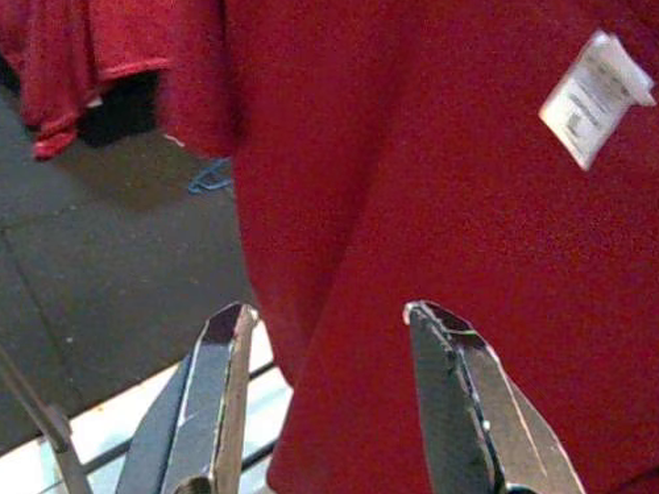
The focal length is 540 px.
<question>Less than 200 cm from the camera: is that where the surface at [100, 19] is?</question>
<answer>yes</answer>
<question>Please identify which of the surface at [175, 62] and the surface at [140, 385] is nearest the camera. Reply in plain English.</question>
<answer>In the depth comparison of the surface at [175, 62] and the surface at [140, 385], the closer one is the surface at [175, 62].</answer>
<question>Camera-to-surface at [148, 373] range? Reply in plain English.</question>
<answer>Relative to the camera, the surface at [148, 373] sits at a depth of 90.5 cm.</answer>
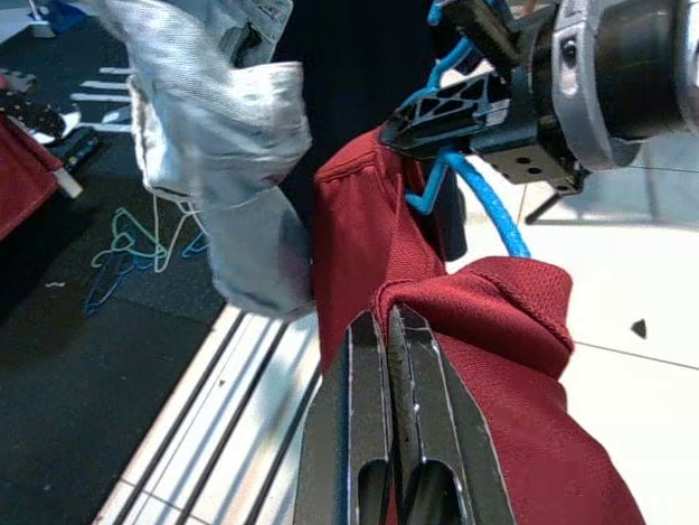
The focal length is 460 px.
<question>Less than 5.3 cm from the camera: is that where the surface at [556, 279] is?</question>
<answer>no</answer>
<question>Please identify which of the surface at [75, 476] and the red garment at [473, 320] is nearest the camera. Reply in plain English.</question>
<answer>In the depth comparison of the surface at [75, 476] and the red garment at [473, 320], the closer one is the red garment at [473, 320].</answer>
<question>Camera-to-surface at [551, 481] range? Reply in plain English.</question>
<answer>Relative to the camera, the surface at [551, 481] sits at a depth of 9.8 cm.</answer>
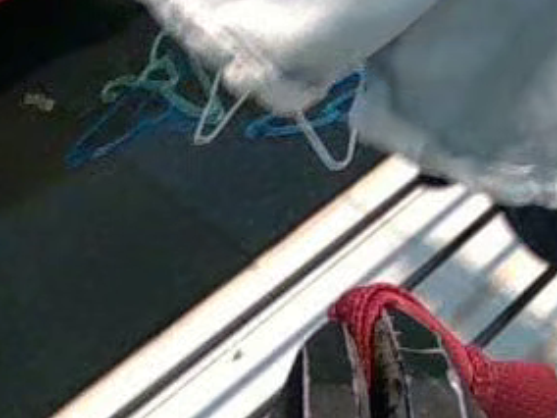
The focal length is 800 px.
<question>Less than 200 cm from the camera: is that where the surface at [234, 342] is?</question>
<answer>yes</answer>
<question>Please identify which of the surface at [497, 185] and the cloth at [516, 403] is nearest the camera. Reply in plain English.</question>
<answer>In the depth comparison of the surface at [497, 185] and the cloth at [516, 403], the closer one is the cloth at [516, 403].</answer>
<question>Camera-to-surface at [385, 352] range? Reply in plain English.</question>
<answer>Relative to the camera, the surface at [385, 352] sits at a depth of 9.3 cm.</answer>
